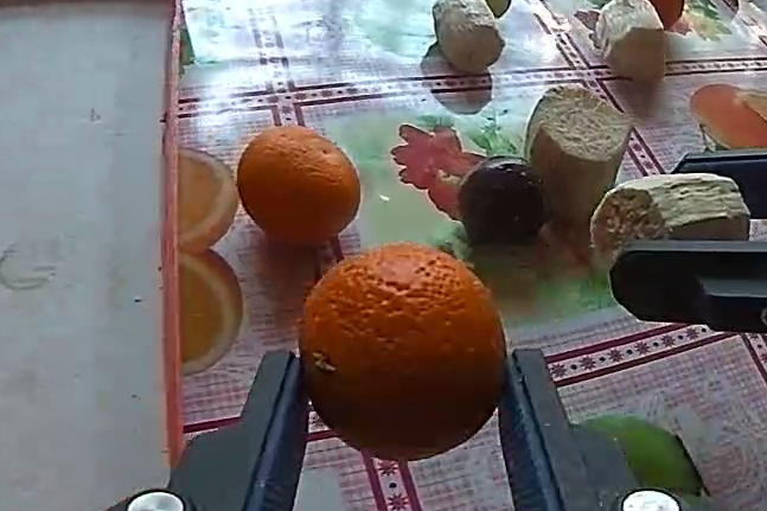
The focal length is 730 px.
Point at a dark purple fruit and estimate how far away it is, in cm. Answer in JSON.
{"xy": [498, 200], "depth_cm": 21.3}
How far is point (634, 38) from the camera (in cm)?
27.8
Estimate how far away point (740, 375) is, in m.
0.20
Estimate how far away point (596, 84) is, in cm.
28.8
